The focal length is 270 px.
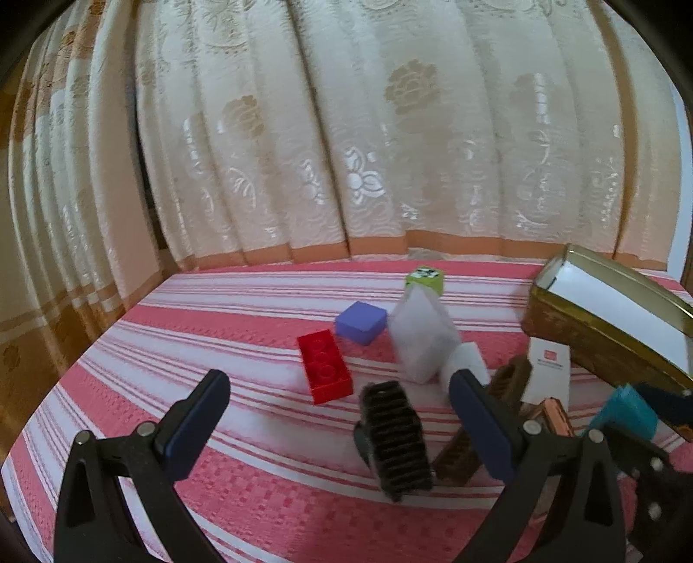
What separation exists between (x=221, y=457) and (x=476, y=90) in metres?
0.477

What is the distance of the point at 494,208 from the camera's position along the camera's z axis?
0.322 m

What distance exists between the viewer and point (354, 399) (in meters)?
0.195

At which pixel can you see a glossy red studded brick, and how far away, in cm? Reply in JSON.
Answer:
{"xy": [325, 365], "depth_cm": 20.0}

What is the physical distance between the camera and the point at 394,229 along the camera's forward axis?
1.232ft

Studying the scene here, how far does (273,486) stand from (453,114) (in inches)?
16.96

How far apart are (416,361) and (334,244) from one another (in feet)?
0.878

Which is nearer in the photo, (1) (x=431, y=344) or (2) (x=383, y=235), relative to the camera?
(1) (x=431, y=344)

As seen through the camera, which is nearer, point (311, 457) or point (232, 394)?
point (311, 457)

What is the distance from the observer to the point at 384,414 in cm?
13.2

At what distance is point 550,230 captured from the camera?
31.4cm

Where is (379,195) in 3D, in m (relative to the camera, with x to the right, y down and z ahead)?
(0.056, -0.139, 0.347)

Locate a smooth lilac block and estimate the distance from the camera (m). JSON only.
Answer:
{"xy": [362, 321], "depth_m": 0.253}

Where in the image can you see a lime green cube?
[424, 279]

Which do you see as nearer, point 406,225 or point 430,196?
point 430,196

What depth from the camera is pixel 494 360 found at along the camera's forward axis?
0.668 ft

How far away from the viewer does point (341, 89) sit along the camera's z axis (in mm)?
266

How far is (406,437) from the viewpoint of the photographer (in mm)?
121

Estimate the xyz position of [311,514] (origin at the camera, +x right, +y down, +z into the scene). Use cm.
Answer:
(-1.6, 13.1, 11.8)

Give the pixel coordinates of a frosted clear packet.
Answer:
(423,336)

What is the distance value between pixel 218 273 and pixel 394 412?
0.431m
